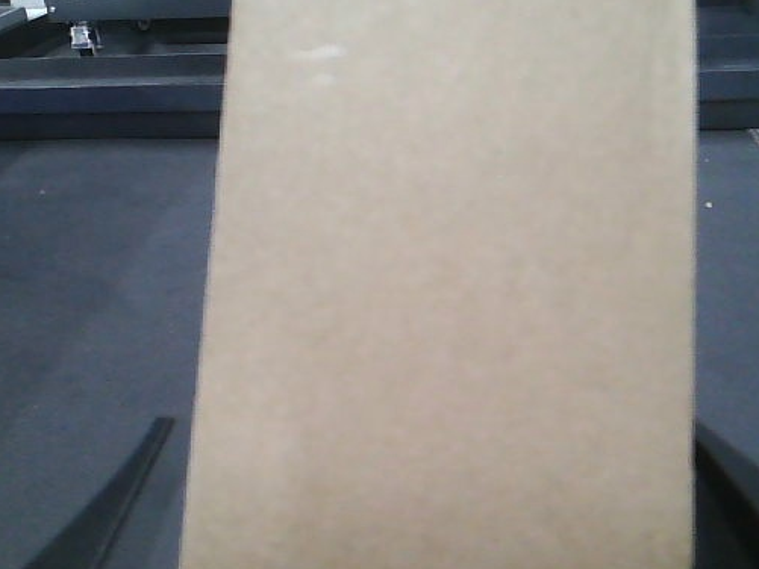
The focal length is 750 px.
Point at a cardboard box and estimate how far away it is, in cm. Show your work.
Location: (447, 301)
Endpoints: (207, 282), (692, 286)
Size in pixels = sqrt((692 - 207)^2 + (286 - 282)^2) = 485 px
Physical size ≈ 5.2 cm
Distance from the camera = focal length * physical size / size in pixels = 750 * 5.2 / 485 = 8.0 cm
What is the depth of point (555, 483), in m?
0.077
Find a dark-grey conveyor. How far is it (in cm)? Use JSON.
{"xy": [62, 270], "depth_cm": 77.8}
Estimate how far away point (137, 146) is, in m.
1.057
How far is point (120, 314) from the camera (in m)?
0.705
